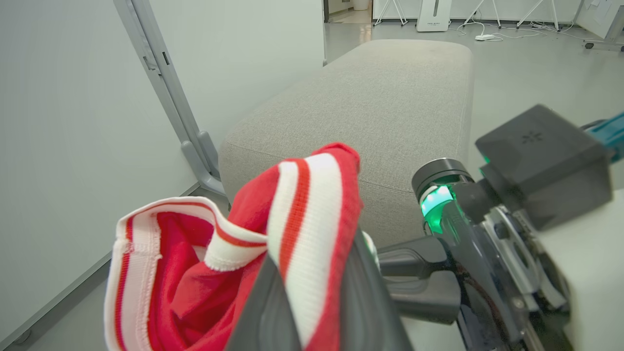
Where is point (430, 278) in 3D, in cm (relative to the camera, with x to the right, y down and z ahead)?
(6.6, 6.1, 13.0)

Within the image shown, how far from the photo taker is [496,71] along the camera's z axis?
166.0cm

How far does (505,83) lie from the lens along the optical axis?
58.99 inches

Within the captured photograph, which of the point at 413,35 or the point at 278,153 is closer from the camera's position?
the point at 278,153

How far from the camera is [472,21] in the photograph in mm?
2727

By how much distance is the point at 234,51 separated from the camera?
0.861 m

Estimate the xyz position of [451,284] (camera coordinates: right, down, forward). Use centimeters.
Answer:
(7.4, 6.2, 12.4)

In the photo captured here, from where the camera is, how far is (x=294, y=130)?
1.744 ft

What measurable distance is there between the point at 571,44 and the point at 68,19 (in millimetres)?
3361

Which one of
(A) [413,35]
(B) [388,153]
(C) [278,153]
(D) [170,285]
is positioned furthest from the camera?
(A) [413,35]

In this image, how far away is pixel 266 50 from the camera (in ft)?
3.300

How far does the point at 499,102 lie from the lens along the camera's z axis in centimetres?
132.6

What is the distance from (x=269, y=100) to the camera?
696mm

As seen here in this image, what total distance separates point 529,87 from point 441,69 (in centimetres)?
121.7

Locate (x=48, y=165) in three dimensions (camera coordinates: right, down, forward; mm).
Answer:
(-583, -7, 496)

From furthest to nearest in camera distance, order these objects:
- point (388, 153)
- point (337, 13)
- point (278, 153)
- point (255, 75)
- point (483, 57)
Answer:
point (337, 13) → point (483, 57) → point (255, 75) → point (278, 153) → point (388, 153)

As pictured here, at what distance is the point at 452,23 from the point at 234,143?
3391 mm

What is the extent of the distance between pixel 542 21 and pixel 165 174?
142.61 inches

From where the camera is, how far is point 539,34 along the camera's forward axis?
2.317m

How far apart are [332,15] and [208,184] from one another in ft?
13.289

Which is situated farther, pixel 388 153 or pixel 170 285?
pixel 388 153

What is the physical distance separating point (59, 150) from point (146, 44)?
13.27 inches

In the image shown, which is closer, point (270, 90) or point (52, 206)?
point (52, 206)
